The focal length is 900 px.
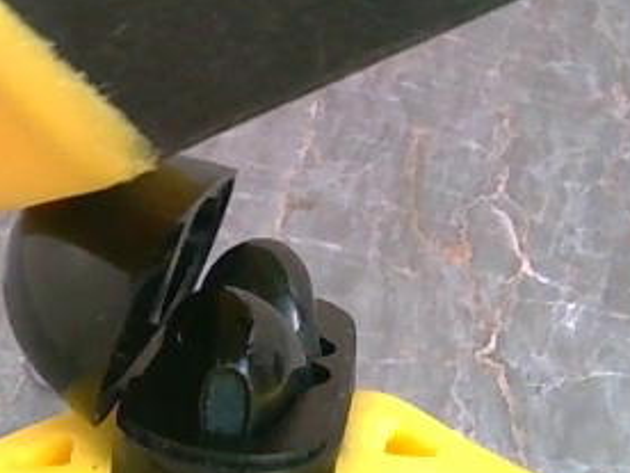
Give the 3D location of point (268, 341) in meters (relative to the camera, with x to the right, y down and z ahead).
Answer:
(-0.004, 0.009, 0.078)

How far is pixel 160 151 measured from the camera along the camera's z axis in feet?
0.200

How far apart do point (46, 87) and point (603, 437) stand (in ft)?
0.993

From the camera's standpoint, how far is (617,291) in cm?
37.0

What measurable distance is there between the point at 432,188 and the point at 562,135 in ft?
0.251

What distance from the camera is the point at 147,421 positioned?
0.075 metres

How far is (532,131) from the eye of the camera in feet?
1.391

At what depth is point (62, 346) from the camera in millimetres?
71

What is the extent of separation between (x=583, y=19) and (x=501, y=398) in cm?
24.5

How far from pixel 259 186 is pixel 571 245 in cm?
12.9

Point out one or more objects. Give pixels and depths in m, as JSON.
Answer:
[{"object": "lid", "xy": [99, 298], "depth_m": 0.071}]

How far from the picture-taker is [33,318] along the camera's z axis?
0.236ft

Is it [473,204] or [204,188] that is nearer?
[204,188]

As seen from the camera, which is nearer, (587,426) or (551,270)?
(587,426)

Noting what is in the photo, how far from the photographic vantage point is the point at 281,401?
0.257ft

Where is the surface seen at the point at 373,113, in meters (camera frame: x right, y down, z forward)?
(0.026, -0.057, 0.415)

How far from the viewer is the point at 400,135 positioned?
0.409 meters

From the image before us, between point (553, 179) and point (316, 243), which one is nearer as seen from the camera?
point (316, 243)
